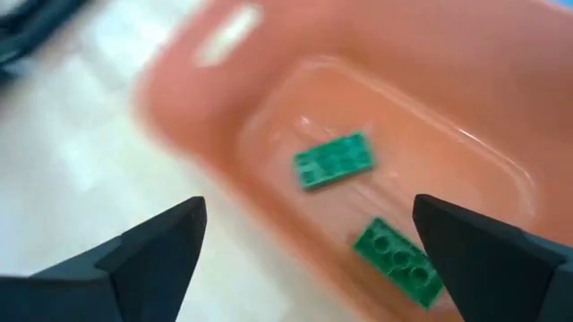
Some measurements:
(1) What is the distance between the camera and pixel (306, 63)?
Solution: Around 11.1 in
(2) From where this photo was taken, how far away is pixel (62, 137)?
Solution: Around 13.0 in
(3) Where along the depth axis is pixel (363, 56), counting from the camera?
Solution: Around 10.5 in
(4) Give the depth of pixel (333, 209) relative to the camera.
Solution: Around 9.5 in
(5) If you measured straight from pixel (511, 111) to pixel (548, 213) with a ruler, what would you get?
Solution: Around 3.0 in
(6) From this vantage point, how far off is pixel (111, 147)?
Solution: Around 12.3 in
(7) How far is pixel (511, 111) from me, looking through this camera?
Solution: Around 8.5 in
